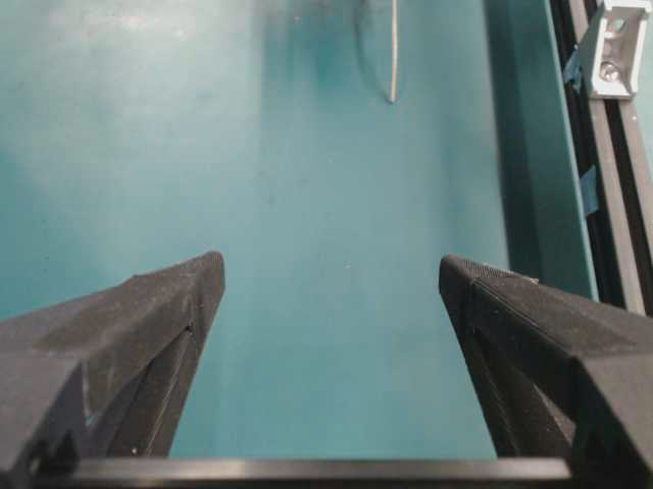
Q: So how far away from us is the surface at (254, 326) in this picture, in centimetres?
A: I'd say 25.3 cm.
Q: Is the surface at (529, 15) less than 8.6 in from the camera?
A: nope
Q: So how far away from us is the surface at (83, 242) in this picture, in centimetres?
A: 26.7 cm or so.
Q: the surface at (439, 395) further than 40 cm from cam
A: nope
